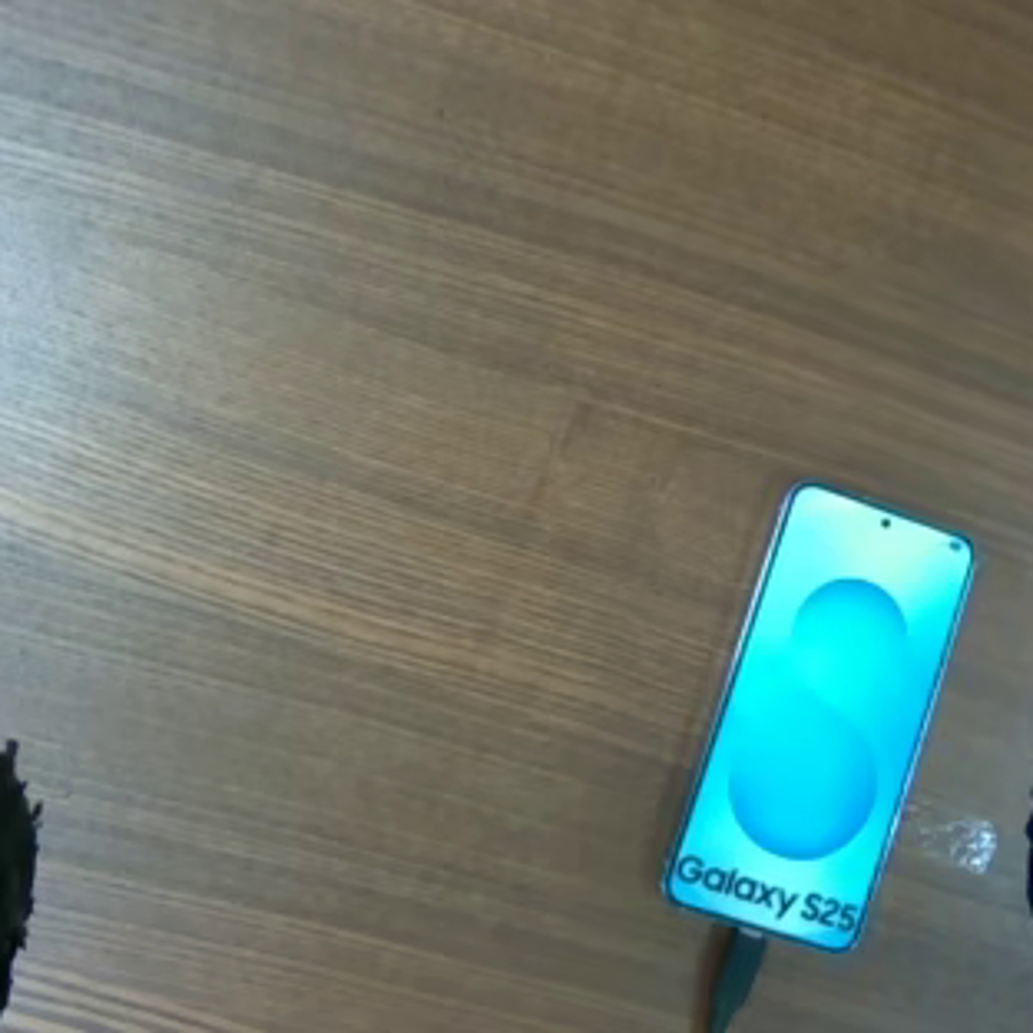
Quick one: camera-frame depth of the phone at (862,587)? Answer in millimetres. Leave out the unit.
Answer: 362
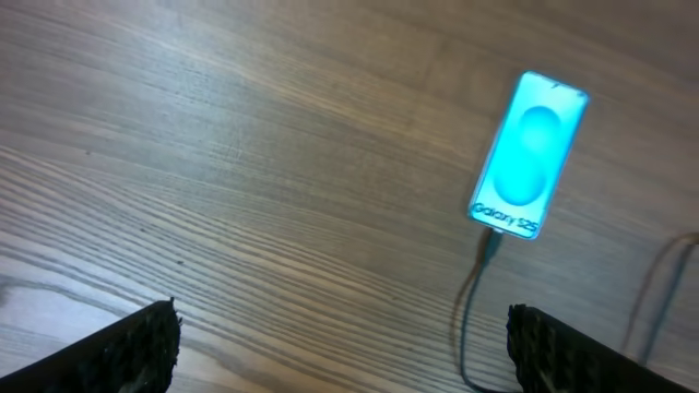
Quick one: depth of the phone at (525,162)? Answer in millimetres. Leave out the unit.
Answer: 328
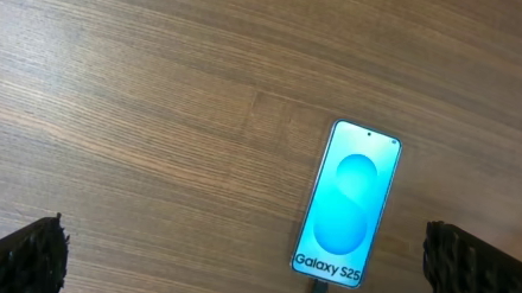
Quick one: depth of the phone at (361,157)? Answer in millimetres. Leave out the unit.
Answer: 362
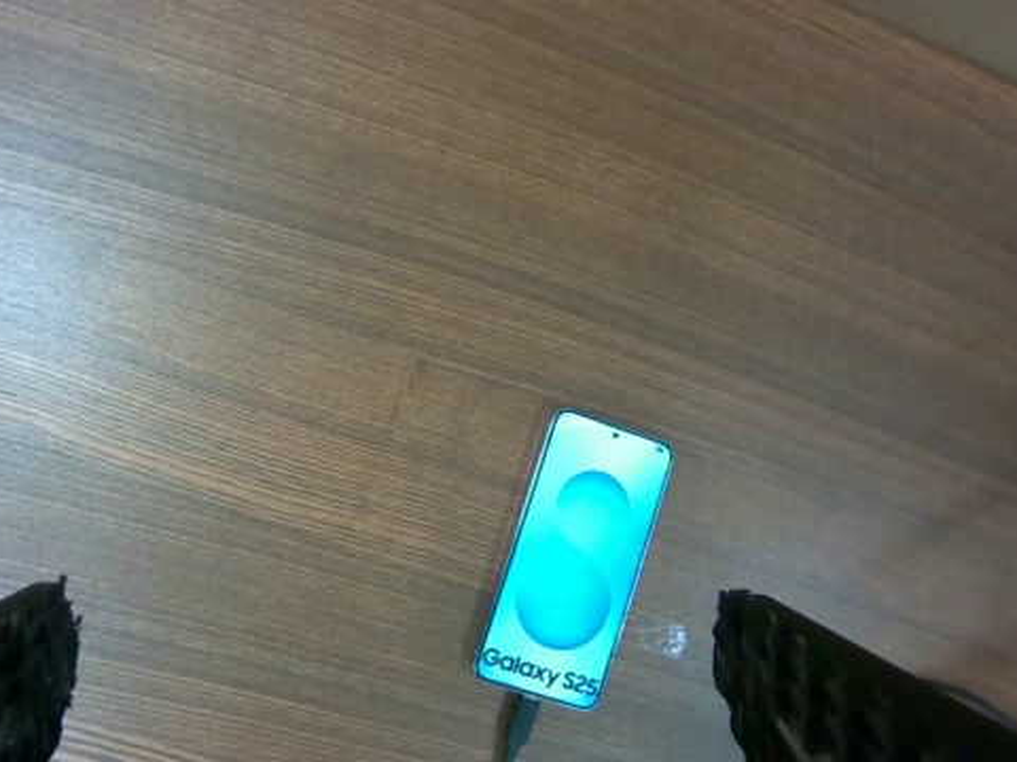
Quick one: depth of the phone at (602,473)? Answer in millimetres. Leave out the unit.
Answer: 362
